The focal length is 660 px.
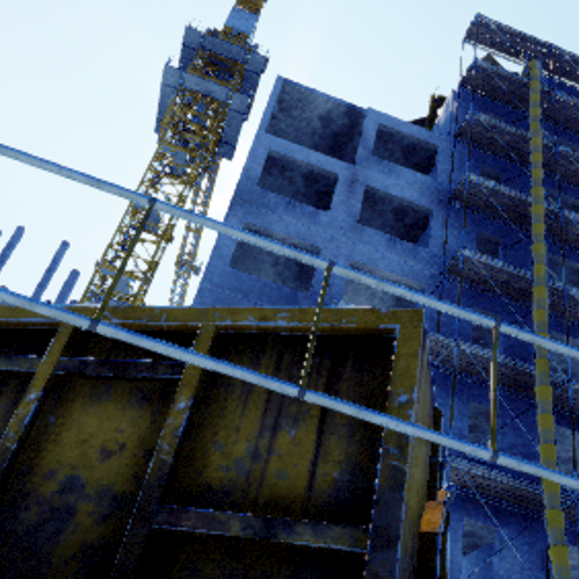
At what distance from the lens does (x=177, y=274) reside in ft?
257

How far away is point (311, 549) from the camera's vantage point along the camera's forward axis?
238 centimetres

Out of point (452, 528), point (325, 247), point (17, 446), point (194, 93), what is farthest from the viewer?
point (194, 93)

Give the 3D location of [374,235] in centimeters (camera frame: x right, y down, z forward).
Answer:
(319, -199, 2460)

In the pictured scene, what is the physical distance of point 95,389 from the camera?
3155mm

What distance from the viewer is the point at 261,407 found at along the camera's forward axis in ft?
9.37

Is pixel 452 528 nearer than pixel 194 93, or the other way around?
pixel 452 528

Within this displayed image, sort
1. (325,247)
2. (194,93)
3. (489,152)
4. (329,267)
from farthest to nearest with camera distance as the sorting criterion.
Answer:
(194,93) > (489,152) > (325,247) > (329,267)

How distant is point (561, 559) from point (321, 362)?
15.7 metres

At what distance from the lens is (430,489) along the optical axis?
10.2 feet

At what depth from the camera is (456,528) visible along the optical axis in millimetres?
18685

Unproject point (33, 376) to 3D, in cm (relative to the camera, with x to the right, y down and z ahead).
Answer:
(-125, 43, 322)

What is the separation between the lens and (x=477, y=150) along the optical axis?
1157 inches

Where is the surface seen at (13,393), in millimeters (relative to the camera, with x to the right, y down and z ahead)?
(-1372, 521, 3264)

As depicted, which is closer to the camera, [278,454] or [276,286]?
[278,454]

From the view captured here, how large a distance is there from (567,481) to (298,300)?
783 inches

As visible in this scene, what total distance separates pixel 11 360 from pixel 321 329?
1.61m

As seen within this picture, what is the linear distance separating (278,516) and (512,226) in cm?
2610

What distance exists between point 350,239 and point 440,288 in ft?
12.2

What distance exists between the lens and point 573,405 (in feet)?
71.4

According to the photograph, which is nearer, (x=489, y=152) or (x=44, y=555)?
(x=44, y=555)

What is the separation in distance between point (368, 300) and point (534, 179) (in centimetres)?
786

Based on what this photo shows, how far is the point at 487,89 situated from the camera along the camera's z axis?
31.4m
